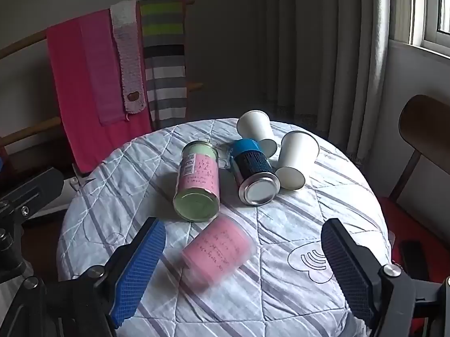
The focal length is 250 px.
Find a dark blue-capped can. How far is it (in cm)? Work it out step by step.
Pixel: (258, 184)
Edges: (234, 176), (271, 166)
Span in the image = sqrt((271 - 234)^2 + (176 - 166)^2) = 38 px
Real span: about 6.0 cm
Depth = focal length * real span / span in the image = 250 * 6.0 / 38 = 39.5 cm
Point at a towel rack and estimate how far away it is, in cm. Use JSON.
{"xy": [53, 123], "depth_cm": 101.2}
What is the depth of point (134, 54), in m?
1.06
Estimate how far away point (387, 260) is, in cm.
30.4
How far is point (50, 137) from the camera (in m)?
1.34
